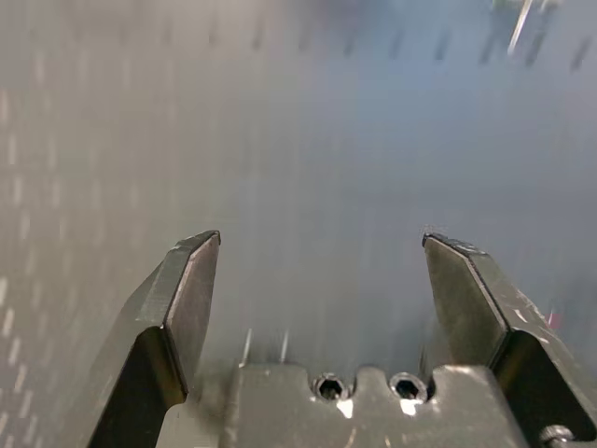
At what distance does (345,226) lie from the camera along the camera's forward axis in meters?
0.23

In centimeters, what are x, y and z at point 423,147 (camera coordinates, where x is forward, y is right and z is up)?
(21.1, 7.4, 4.4)

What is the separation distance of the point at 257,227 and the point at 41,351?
18.5 cm

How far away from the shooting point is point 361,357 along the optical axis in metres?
0.26

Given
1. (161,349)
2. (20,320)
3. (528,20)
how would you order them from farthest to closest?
(20,320) → (528,20) → (161,349)

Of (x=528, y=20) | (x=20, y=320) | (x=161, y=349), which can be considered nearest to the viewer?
(x=161, y=349)

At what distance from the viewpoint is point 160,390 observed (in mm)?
82

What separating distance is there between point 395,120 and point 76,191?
19.4cm

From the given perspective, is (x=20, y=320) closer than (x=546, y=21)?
No

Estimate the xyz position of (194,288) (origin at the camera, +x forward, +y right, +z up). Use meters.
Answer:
(0.096, -0.027, -0.017)

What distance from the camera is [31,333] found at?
256 mm

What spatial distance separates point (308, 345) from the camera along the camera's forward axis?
253 millimetres

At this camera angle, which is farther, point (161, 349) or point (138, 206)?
point (138, 206)

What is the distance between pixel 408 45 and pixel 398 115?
0.04m

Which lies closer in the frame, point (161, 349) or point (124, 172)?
point (161, 349)

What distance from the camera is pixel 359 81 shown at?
0.659ft

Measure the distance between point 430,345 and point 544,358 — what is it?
7.60 inches

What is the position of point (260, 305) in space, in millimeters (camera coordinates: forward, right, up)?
(244, -24, -54)

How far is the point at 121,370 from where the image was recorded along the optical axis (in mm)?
66

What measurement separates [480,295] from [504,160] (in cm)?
15.5

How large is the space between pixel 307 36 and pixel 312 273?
0.14 m

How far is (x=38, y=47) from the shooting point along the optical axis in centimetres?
19.8

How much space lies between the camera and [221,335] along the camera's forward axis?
0.25m
